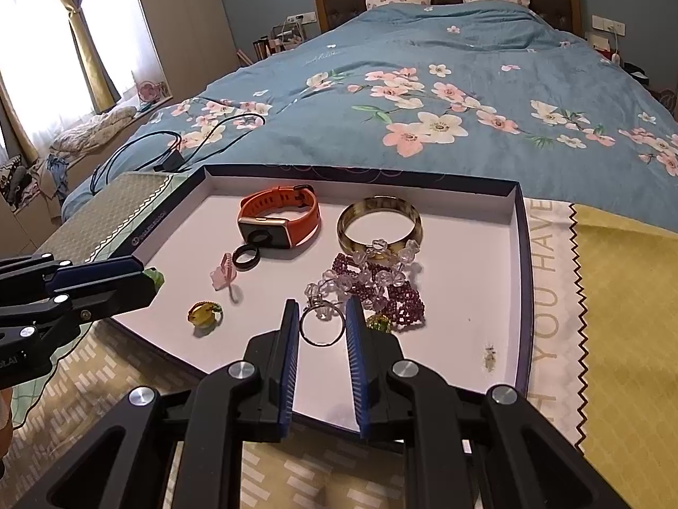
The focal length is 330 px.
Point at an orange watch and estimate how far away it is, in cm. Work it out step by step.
Position in the image: (260, 231)
Edges: (237, 222), (319, 214)
Span in pixels = sqrt((319 - 237)**2 + (222 - 214)**2) = 82 px
Actual span ~ 6.2 cm
Depth = focal length * actual span / span in pixels = 330 * 6.2 / 82 = 25.0 cm
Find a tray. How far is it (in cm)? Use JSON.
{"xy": [472, 279], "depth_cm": 18.8}
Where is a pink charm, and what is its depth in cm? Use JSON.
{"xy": [222, 277], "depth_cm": 22.6}
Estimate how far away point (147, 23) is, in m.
1.77
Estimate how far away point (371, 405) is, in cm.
7.1
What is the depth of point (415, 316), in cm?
17.2
